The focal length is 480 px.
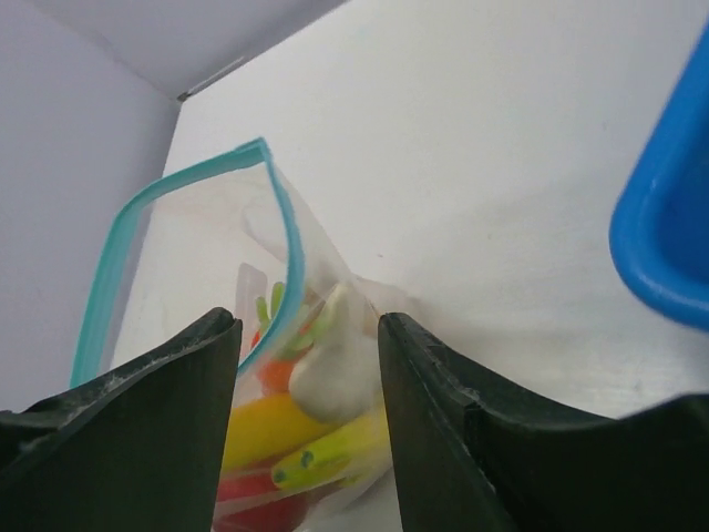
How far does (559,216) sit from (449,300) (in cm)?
10.6

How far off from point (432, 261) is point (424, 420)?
0.339 m

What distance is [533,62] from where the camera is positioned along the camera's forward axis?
43.9 cm

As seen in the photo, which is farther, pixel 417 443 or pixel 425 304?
pixel 425 304

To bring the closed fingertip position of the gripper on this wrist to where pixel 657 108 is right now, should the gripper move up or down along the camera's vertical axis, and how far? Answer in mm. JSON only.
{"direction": "up", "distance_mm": 132}

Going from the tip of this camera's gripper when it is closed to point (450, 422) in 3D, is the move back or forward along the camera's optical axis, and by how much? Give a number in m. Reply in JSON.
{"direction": "back", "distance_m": 0.070}

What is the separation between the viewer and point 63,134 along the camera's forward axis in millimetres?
758

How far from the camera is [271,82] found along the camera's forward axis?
0.707 metres

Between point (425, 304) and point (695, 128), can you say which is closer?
point (695, 128)

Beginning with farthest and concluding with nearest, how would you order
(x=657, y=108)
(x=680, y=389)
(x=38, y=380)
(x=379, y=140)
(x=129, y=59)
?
(x=129, y=59)
(x=38, y=380)
(x=379, y=140)
(x=657, y=108)
(x=680, y=389)

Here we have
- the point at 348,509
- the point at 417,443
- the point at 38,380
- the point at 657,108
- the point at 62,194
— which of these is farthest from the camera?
the point at 62,194

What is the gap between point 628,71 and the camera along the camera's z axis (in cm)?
38.4

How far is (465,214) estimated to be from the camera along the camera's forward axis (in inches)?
16.75

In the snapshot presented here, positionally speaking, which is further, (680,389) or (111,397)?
(680,389)

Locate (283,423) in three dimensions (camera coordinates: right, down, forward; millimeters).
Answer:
(-42, 93, 278)

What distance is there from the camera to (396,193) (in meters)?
0.482

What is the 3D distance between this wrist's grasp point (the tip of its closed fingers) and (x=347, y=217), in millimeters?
367

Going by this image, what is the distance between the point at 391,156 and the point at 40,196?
58.1 centimetres

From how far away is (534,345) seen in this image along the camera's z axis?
0.352 meters

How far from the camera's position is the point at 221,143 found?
737mm

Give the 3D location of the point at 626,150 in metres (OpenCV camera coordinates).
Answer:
(0.197, -0.085, 0.363)

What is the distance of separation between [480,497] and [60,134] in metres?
0.892

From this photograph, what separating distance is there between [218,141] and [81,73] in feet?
0.991

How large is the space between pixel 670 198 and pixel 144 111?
90.3 cm

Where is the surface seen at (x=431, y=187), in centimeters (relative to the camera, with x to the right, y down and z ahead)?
(7.1, -7.4, 45.8)

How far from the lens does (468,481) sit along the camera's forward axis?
70 mm

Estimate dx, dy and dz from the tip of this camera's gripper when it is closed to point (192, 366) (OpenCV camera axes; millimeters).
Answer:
(-19, 4, -51)
